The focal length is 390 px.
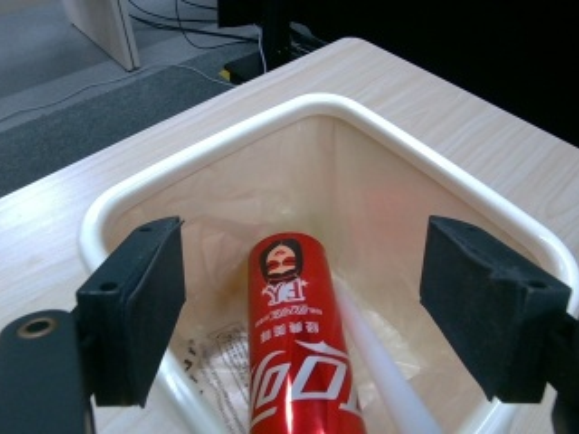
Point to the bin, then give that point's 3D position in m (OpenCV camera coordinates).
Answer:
(397,136), at (0.054, -0.041, 0.200)

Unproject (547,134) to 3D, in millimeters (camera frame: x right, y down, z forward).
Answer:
(297, -95, 461)

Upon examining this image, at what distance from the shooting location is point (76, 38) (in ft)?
5.678

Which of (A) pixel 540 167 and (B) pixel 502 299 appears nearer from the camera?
(B) pixel 502 299

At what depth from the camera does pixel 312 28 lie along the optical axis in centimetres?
150.1

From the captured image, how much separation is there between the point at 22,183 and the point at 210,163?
1265 mm

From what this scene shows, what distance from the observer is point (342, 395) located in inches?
7.33

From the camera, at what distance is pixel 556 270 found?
163 mm

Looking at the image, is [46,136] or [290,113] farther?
[46,136]

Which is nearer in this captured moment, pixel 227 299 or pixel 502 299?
pixel 502 299

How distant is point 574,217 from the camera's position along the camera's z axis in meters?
0.382

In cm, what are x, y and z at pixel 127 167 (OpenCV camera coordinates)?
(-16.0, -4.9, 37.9)

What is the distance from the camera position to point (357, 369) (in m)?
0.268

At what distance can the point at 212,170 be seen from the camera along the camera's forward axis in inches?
7.73

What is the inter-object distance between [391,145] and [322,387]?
0.408 feet

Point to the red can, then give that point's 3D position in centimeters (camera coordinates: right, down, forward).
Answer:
(295,344), at (0.3, 6.5, 19.9)

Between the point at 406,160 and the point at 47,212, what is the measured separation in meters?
0.305

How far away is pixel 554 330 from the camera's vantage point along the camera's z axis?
69mm

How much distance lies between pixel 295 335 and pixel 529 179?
33.5 cm
